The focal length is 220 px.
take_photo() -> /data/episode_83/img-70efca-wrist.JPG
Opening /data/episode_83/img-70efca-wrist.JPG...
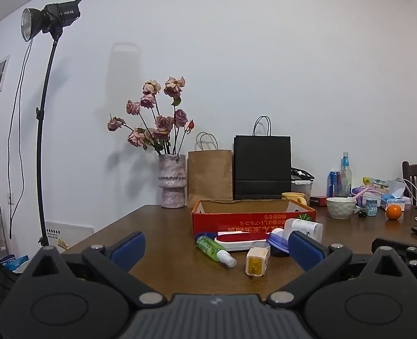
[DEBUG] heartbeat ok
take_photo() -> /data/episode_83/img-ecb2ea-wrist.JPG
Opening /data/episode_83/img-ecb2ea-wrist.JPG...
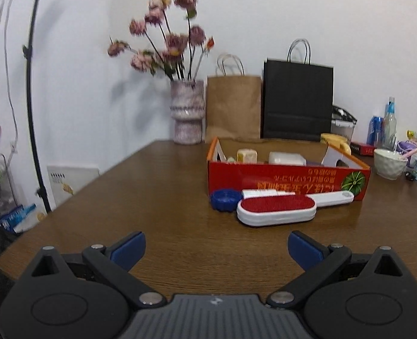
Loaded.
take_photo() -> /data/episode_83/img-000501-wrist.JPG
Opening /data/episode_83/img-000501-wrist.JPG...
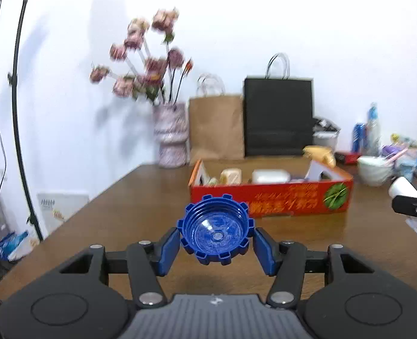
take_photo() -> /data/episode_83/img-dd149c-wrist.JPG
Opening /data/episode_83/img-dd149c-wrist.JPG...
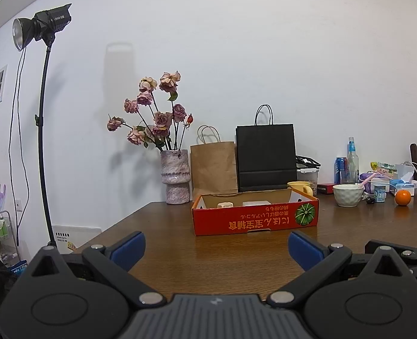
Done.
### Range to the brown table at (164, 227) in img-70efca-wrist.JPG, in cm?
approximately 68.1 cm

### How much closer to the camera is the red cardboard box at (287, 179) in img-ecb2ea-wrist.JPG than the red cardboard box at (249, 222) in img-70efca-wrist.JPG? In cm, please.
16.4 cm

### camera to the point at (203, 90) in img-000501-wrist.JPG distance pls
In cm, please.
approximately 86.9 cm

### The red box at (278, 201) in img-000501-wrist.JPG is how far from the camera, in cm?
approximately 40.2 cm

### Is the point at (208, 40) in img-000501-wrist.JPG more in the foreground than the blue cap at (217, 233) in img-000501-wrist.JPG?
nope

